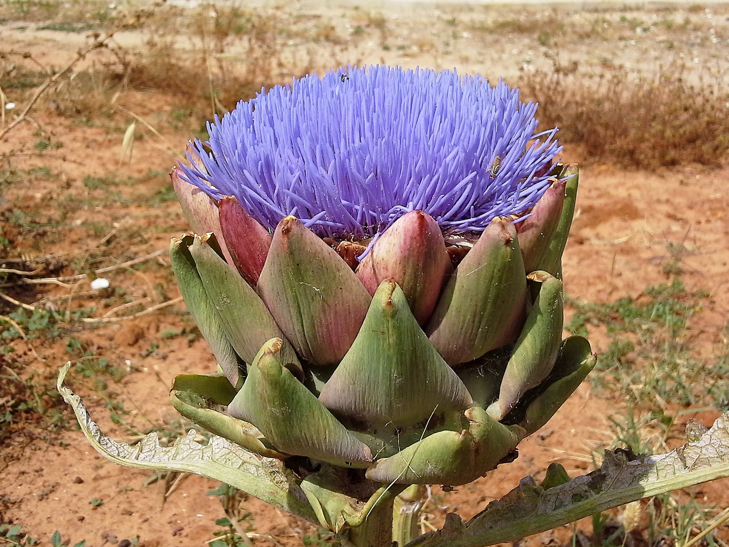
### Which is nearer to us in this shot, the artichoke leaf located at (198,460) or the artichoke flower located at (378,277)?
That's the artichoke flower.

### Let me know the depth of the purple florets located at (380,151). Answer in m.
0.248 metres.

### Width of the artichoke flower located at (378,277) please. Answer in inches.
4.3 inches, roughly.

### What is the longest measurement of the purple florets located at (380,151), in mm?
Around 103 millimetres, longest side.

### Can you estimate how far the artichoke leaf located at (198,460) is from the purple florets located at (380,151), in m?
My estimate is 0.114 metres.

